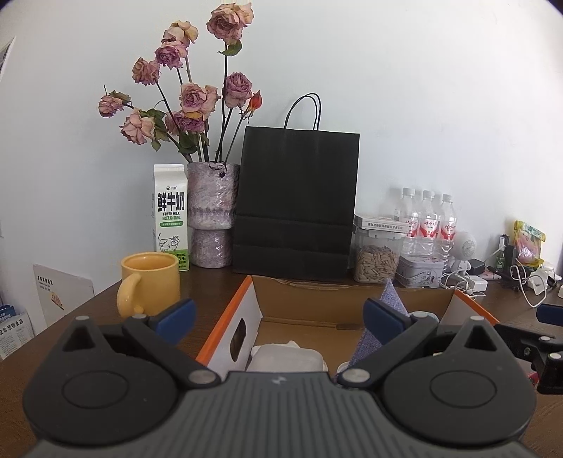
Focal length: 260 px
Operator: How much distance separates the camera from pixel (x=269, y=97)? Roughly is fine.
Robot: Approx. 24in.
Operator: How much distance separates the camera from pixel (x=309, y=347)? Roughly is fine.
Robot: Approx. 12in.
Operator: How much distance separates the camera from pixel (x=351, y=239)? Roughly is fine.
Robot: Approx. 23in.
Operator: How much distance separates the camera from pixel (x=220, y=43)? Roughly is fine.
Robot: Approx. 23in.
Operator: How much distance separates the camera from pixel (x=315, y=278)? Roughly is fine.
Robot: Approx. 22in.
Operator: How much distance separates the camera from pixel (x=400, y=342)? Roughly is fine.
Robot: Approx. 3in.
